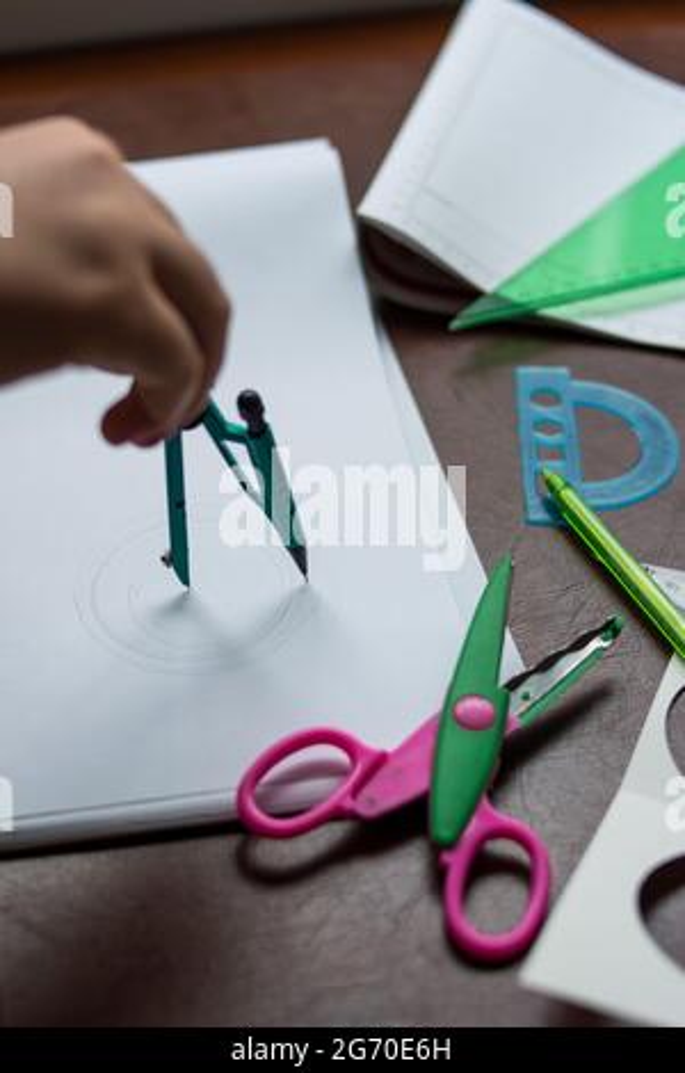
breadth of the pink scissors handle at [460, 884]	3cm
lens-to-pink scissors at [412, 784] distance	68cm
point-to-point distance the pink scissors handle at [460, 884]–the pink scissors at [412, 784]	4cm
